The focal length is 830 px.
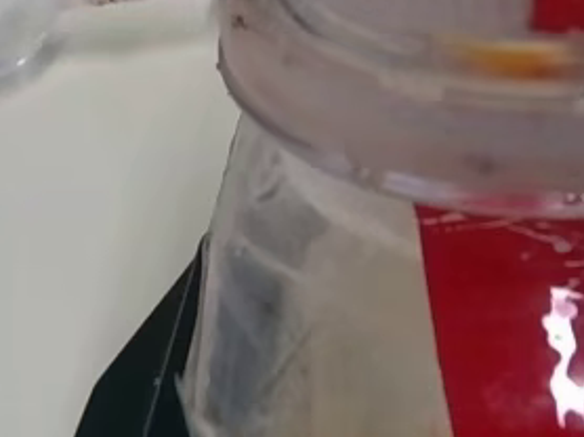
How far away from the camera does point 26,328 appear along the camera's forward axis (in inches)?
10.40

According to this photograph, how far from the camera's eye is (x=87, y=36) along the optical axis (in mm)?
398

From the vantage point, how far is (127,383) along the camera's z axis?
70 mm

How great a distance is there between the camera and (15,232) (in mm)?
299
